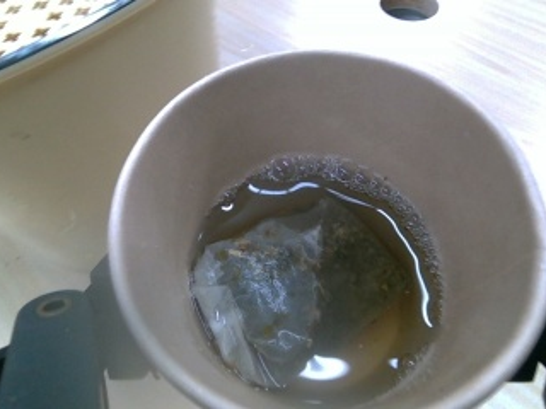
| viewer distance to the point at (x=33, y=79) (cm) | 9.6 |
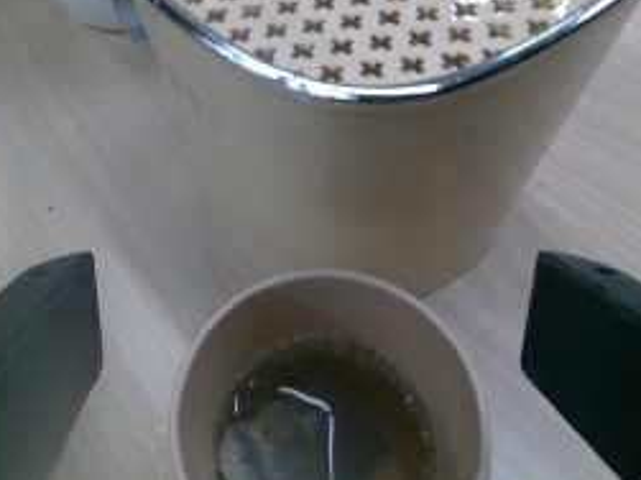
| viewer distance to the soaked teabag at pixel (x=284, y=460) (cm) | 15.3 |
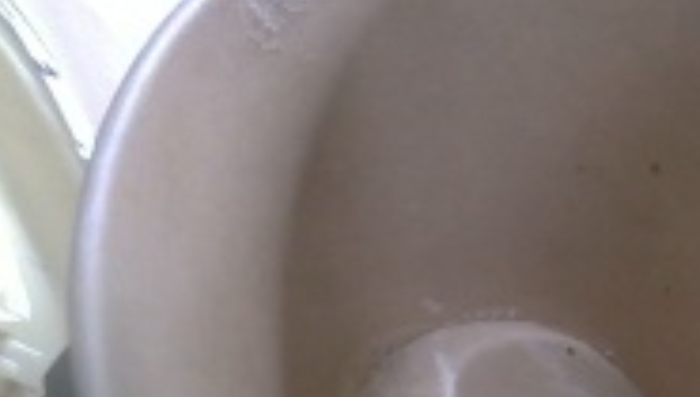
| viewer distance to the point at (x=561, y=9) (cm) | 10.2 |
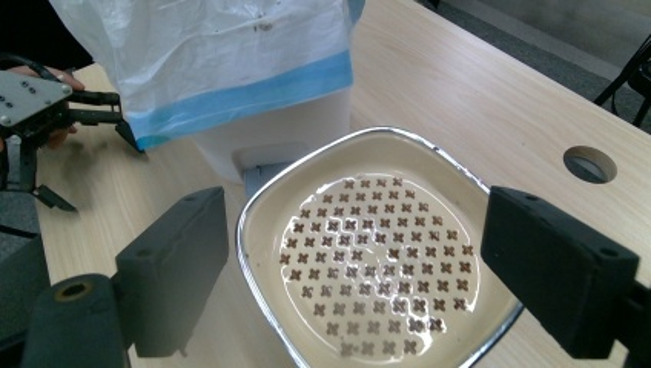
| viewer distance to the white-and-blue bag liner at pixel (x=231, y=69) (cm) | 19.0 |
